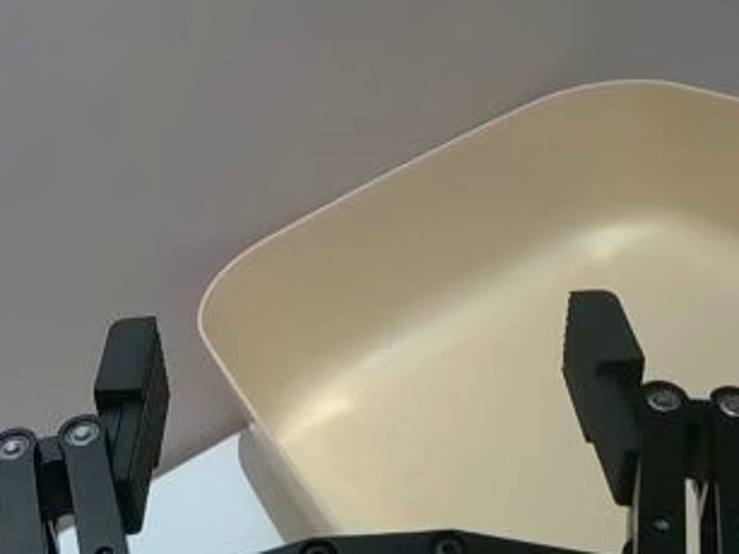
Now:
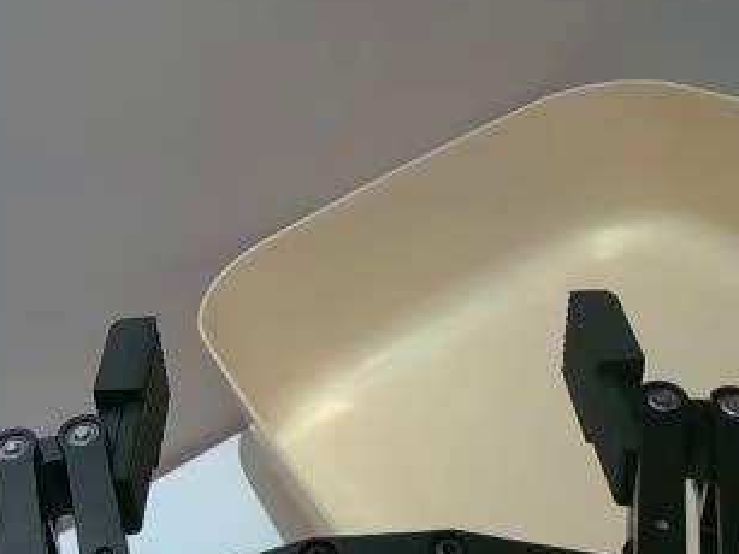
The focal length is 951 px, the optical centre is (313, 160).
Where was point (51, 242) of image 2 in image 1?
[51, 240]
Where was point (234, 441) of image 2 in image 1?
[234, 441]
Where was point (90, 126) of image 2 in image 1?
[89, 124]
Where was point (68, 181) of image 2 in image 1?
[67, 180]
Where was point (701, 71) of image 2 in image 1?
[702, 69]
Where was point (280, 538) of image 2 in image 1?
[280, 538]
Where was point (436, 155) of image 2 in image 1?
[437, 154]
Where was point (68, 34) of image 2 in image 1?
[67, 32]
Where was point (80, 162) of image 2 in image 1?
[80, 161]
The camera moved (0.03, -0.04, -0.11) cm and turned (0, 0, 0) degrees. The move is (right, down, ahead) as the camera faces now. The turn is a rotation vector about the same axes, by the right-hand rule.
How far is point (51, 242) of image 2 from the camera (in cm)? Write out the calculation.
Same point in image 1: (51, 240)
Lens distortion: small
With the camera's turn undone = (51, 240) rotated by (0, 0, 0) degrees = (51, 240)
Parallax in y = 240 - 242 = -2 px, too small to triangulate
Estimated depth ≈ 36.1 cm
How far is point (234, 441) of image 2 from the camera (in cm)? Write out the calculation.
Same point in image 1: (234, 441)
Lens distortion: small
With the camera's turn undone = (234, 441) rotated by (0, 0, 0) degrees = (234, 441)
Parallax in x = 234 - 234 = 0 px, too small to triangulate
Estimated depth ≈ 41.3 cm
